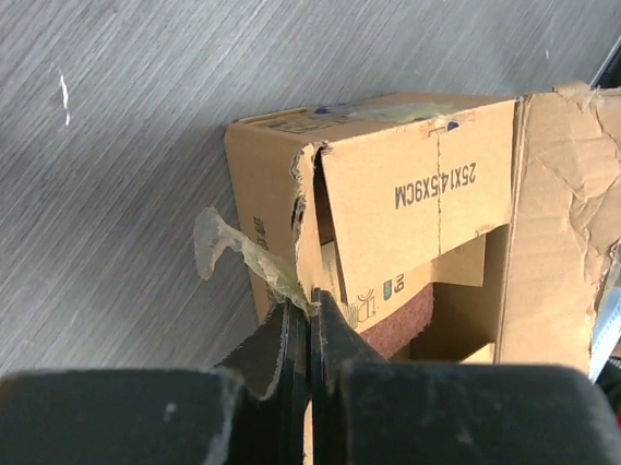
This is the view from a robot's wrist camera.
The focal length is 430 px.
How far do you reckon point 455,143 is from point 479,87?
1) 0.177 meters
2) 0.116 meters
1)

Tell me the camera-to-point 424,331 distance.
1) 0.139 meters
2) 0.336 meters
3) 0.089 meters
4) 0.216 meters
2)

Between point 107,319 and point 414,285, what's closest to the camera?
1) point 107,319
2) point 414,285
1)

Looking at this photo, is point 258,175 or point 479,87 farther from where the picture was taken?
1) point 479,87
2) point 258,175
1)

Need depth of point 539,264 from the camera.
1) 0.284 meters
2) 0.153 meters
1)

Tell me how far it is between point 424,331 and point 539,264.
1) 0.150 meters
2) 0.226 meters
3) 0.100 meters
3)

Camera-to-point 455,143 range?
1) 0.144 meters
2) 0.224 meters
2)

